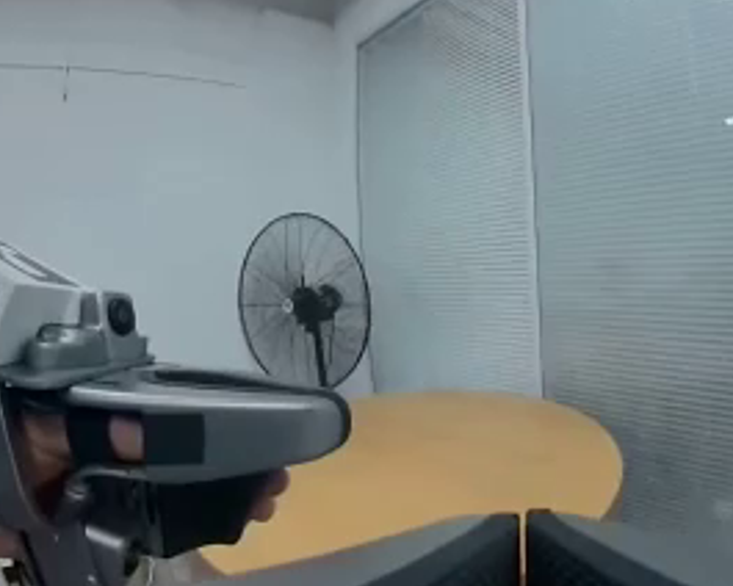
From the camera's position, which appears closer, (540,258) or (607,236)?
(607,236)

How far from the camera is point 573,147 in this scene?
1.070m

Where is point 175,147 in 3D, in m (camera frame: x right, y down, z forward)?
(-0.840, -0.609, 1.818)

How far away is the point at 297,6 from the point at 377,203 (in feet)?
3.810

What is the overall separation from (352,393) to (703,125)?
1901 mm

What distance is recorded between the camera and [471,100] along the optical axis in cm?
139.1

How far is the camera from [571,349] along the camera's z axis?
114.0 cm

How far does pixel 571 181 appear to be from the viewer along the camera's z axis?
1.090 meters

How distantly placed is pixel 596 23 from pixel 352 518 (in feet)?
4.507

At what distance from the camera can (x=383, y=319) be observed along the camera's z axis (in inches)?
78.47

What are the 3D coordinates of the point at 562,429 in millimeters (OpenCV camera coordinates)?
(466, 344, 915)

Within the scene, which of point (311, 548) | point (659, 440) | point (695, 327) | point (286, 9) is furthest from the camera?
point (286, 9)

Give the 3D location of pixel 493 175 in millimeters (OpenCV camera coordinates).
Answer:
(408, -401, 1334)

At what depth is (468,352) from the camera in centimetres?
152.1

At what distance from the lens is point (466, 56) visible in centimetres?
139.8

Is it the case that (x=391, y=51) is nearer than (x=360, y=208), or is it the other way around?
(x=391, y=51)

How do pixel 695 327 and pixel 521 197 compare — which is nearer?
pixel 695 327

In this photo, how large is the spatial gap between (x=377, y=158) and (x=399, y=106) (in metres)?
0.264

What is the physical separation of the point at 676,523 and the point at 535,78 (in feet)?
4.736

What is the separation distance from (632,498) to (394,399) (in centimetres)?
81.4

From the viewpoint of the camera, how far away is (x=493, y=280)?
54.30 inches

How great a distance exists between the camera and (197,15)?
5.986 feet

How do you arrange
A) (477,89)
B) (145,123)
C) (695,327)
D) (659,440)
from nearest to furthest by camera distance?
(695,327)
(659,440)
(477,89)
(145,123)
